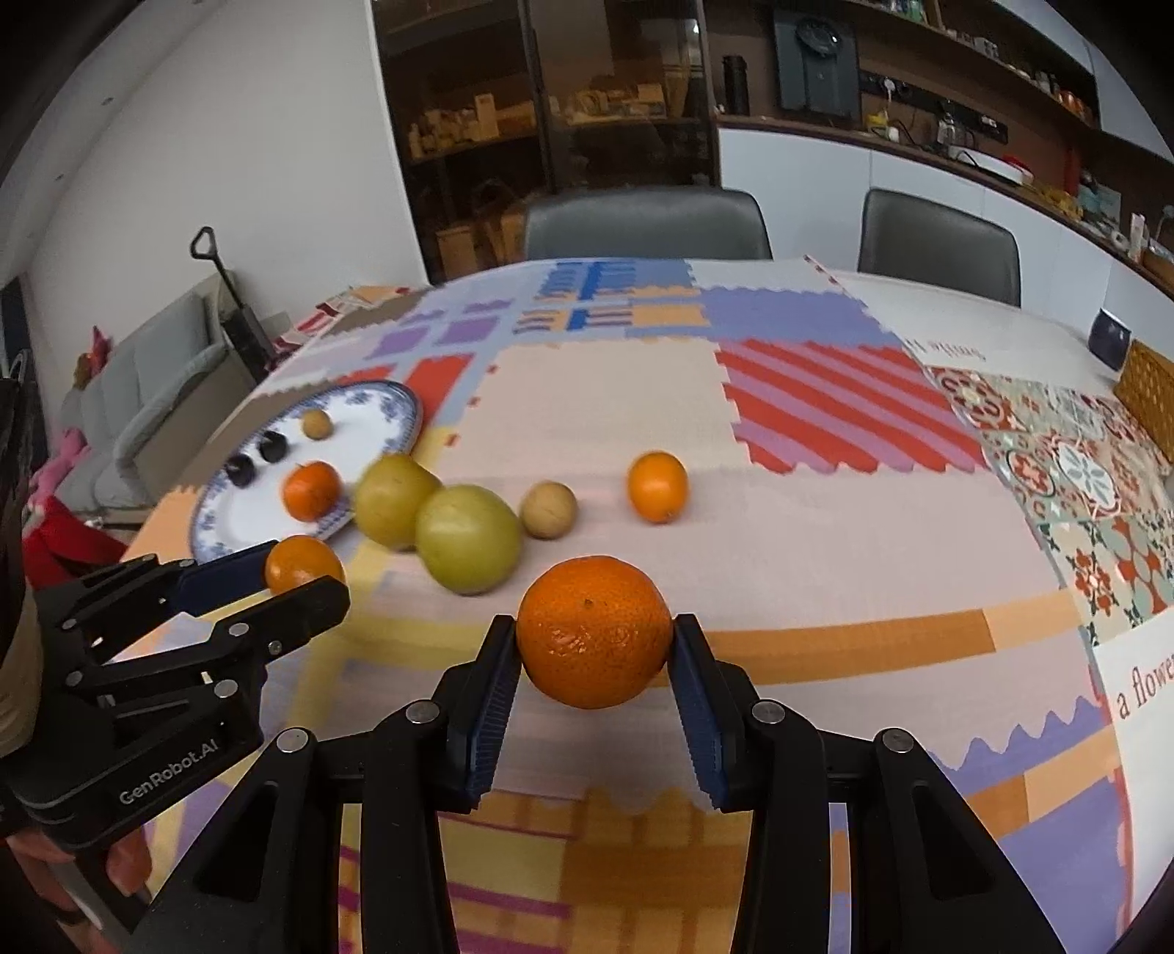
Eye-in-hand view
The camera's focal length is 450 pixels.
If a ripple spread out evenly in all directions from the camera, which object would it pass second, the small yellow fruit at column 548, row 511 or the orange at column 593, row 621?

the small yellow fruit

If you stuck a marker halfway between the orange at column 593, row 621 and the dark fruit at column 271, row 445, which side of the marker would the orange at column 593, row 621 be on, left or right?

right

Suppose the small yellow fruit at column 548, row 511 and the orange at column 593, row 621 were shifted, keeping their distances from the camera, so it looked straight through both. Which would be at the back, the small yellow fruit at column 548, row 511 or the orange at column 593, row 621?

the small yellow fruit

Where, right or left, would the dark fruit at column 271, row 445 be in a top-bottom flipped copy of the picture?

left

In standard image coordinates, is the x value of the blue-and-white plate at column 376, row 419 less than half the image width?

yes

